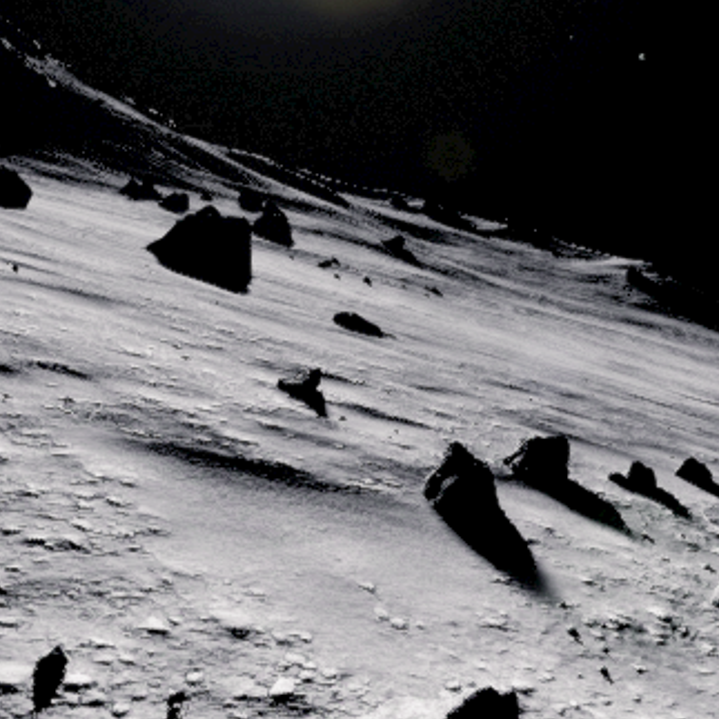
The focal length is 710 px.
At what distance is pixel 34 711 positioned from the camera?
57.2 inches

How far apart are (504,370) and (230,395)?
7.48m

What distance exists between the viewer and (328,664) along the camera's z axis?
1.81 meters

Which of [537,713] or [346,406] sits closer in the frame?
[537,713]

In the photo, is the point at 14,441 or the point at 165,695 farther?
the point at 14,441

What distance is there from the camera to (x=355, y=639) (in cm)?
194

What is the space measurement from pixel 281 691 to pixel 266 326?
6.47 m

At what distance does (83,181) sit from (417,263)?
2116cm

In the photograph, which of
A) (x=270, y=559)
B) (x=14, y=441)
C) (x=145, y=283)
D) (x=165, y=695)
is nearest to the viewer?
(x=165, y=695)

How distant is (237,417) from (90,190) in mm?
36933

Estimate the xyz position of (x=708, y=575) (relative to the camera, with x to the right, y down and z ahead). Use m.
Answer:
(1.66, 1.02, 3.33)

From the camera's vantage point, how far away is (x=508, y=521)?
10.8 ft

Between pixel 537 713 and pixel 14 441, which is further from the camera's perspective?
pixel 14 441

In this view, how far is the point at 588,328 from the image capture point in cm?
3486

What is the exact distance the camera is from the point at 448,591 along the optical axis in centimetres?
238

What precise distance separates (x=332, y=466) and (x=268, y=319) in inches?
215

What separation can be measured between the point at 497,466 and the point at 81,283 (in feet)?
14.9

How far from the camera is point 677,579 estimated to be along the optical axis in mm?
3127

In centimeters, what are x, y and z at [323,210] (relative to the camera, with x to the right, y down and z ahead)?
(-293, -1328, 6304)

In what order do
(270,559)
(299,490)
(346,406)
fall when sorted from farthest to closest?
(346,406), (299,490), (270,559)

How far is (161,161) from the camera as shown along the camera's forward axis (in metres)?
55.9

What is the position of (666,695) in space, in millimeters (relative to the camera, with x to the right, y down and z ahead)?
(869, 932, 2038)

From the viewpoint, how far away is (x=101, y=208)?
27992mm
